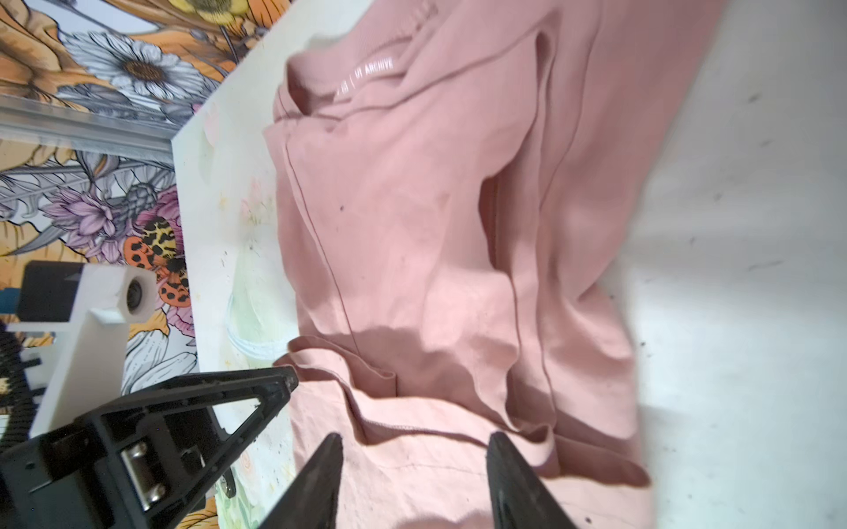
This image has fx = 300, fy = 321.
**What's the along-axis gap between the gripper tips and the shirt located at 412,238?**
0.098m.

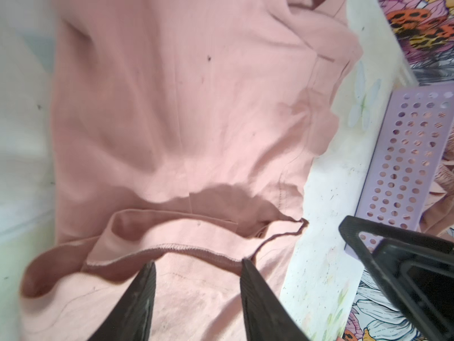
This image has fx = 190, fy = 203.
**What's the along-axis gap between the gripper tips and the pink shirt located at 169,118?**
0.046m.

